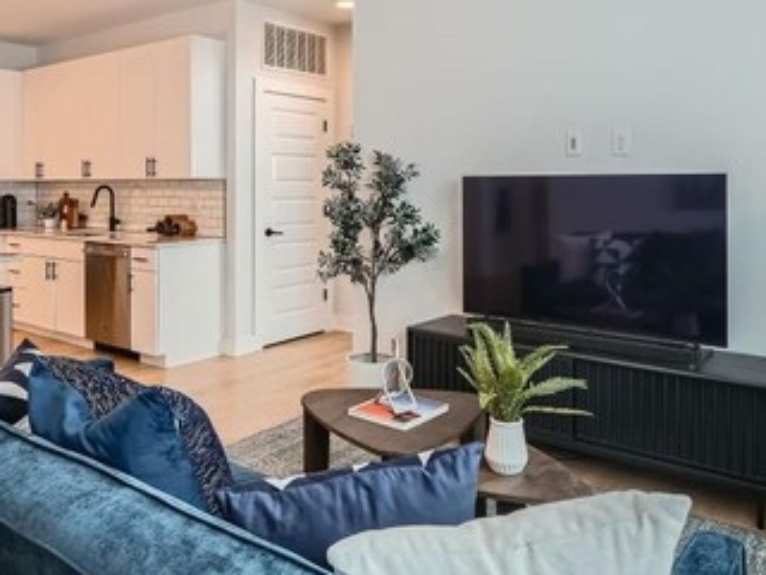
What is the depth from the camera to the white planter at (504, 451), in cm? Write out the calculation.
Opposite edges: (506, 421), (506, 476)
Actual size across the line of sight ≈ 15.6 cm
Size in the image = 476 - 421 = 55 px
Focal length ≈ 710 px
Depth = focal length * actual size / size in the image = 710 * 15.6 / 55 = 201.4 cm
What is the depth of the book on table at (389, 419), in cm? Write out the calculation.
Opposite edges: (347, 410), (447, 412)
Actual size across the line of sight ≈ 34.6 cm
Size in the image = sqrt((447 - 347)^2 + (412 - 410)^2) = 100 px
Depth = focal length * actual size / size in the image = 710 * 34.6 / 100 = 245.7 cm
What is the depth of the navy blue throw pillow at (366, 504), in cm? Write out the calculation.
Opposite edges: (219, 513), (481, 465)
Actual size across the line of sight ≈ 40.3 cm
Size in the image = sqrt((481 - 219)^2 + (513 - 465)^2) = 266 px
Depth = focal length * actual size / size in the image = 710 * 40.3 / 266 = 107.6 cm
